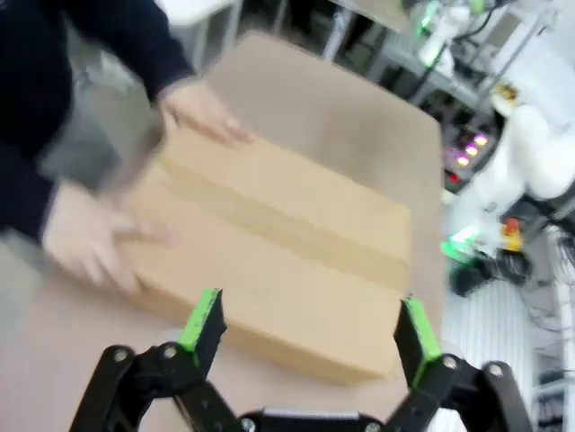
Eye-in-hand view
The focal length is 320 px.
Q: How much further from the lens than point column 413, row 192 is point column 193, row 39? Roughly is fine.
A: about 0.44 m
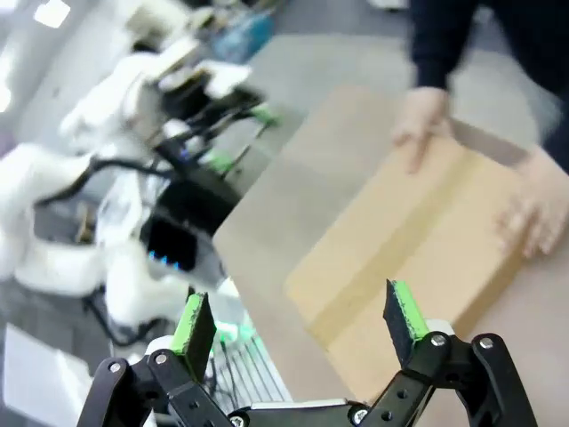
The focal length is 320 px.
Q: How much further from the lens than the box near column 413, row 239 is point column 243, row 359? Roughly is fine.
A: about 0.41 m
